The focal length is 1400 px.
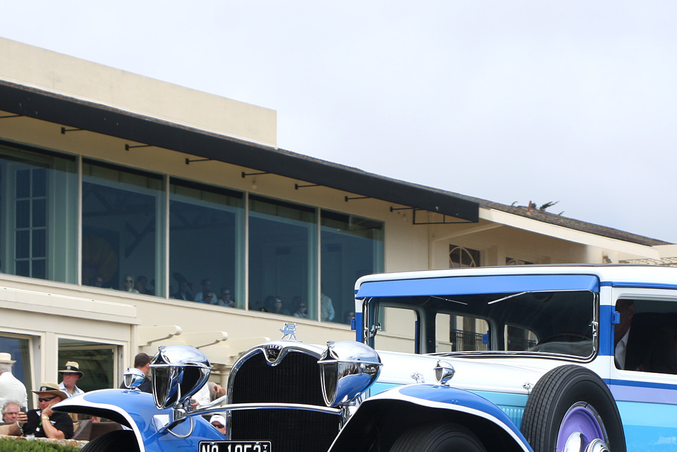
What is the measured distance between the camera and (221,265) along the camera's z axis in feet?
83.5

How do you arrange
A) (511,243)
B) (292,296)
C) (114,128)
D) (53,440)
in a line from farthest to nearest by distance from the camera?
(511,243)
(292,296)
(114,128)
(53,440)

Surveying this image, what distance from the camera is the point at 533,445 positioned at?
686cm

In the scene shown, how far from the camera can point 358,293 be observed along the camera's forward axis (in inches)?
357

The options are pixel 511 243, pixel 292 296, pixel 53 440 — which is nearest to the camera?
pixel 53 440

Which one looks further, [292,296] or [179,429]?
[292,296]

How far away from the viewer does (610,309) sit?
8.04m

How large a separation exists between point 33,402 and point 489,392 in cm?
1450

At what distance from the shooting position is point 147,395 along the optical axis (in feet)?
25.0

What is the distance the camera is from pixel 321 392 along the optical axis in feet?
22.8

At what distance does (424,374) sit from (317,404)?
681 millimetres

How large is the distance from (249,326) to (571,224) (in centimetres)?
1049

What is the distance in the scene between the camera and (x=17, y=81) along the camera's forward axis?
23.7 meters

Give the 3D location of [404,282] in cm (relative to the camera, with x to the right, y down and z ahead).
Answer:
(42, 36, 887)

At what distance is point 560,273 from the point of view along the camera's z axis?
27.3ft

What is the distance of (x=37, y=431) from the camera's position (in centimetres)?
1588

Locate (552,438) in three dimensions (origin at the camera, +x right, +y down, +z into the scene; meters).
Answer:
(1.06, 1.05, 6.86)

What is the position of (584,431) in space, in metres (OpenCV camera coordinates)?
(1.28, 1.07, 7.19)

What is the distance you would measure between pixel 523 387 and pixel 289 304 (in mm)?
19168

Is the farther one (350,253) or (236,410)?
(350,253)

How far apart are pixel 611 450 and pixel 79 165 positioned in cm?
1711

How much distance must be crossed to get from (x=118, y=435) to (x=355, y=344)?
1.52 metres

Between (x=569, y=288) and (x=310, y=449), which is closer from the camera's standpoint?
(x=310, y=449)
